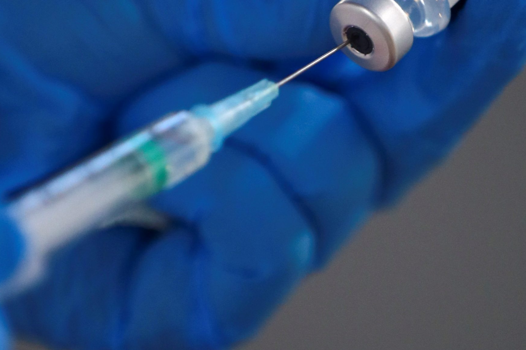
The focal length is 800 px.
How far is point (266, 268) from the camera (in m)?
0.18
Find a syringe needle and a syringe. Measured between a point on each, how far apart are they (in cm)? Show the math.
Syringe needle: pixel (312, 63), depth ≈ 14.3 cm
Syringe: pixel (129, 174), depth ≈ 12.7 cm
Gap in the image plane ≈ 3.6 cm
Depth gap = 14.3 − 12.7 = 1.6 cm
Distance = √(gap in the image plane² + depth gap²) = √(3.6² + 1.6²) = 3.9 cm
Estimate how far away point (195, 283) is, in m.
0.19
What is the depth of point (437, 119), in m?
0.17
